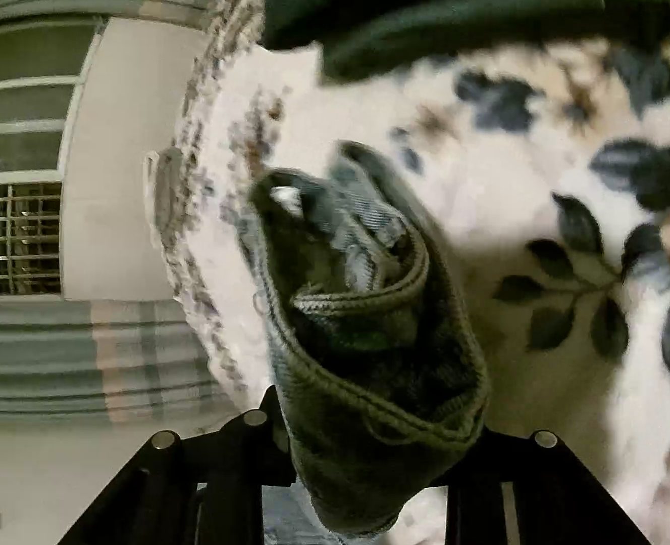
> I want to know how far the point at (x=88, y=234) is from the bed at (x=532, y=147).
about 151.8 cm
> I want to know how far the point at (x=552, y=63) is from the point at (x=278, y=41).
about 16.8 cm
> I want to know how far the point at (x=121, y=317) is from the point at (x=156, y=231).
about 61.1 cm
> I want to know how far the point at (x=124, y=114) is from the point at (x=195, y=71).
about 60.5 cm
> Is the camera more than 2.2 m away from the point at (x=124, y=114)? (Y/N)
N
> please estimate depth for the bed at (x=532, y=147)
about 9.0 cm
